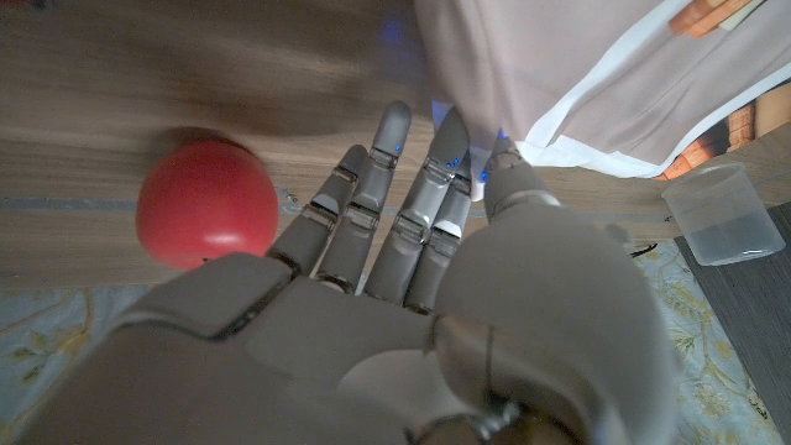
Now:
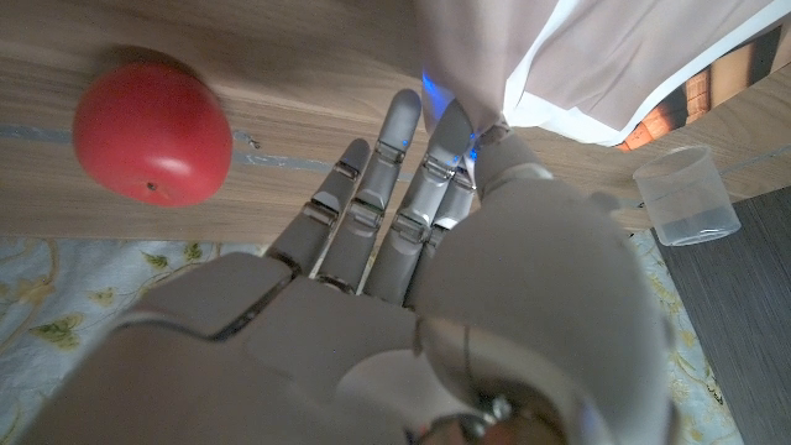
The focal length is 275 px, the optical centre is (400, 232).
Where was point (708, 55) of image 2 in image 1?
[751, 92]
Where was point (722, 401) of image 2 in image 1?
[766, 414]
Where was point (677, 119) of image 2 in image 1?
[718, 148]
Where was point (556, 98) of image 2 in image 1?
[597, 142]
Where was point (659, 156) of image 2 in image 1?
[691, 176]
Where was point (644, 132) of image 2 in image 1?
[683, 163]
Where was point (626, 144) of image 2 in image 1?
[664, 175]
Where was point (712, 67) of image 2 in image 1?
[756, 101]
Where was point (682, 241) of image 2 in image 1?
[722, 262]
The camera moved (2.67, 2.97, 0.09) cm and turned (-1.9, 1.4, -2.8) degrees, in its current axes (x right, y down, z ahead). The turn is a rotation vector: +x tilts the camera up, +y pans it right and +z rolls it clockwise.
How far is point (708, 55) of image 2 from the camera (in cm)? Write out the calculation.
Same point in image 1: (751, 92)
Lens distortion: small, but non-square pixels can throw off triangulation
Depth by eye ~ 18.6 cm
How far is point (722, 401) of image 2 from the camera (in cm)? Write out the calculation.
Same point in image 1: (766, 414)
Lens distortion: small, but non-square pixels can throw off triangulation
Depth by eye ~ 66.7 cm
